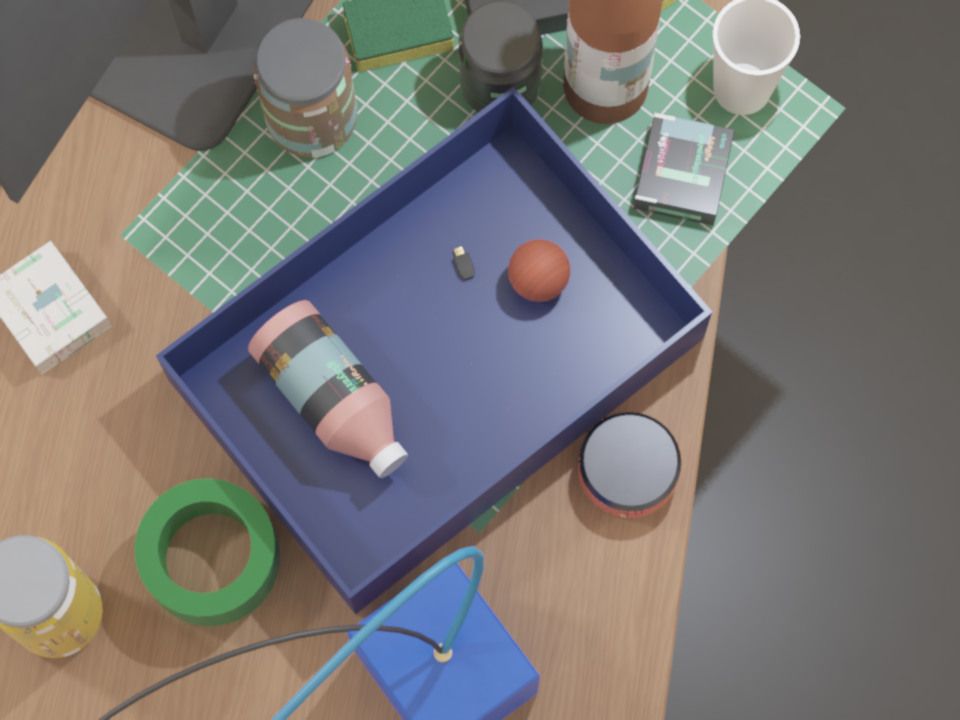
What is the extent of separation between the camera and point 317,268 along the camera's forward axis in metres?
1.893

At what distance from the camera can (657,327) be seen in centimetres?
188.6

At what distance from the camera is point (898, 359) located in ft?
8.579

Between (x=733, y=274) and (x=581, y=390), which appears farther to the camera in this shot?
(x=733, y=274)

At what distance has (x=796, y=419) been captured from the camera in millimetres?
2595

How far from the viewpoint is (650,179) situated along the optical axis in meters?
1.899

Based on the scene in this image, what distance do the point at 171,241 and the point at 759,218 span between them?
97.0 centimetres

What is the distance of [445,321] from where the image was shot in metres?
1.889

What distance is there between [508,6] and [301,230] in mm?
265

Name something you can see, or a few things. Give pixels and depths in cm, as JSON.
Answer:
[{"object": "bottle", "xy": [328, 386], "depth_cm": 180.5}]

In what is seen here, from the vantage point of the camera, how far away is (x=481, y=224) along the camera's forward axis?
6.279 feet

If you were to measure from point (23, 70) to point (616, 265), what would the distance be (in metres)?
0.537

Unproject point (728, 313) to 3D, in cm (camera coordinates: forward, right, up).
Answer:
(263.3, 29.8, 5.6)

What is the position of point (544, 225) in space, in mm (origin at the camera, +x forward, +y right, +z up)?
(1913, 56, 117)

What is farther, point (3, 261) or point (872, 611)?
point (872, 611)

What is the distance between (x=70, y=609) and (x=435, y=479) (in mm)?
329

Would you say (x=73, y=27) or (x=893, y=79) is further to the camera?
(x=893, y=79)

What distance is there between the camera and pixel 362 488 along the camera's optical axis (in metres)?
1.847
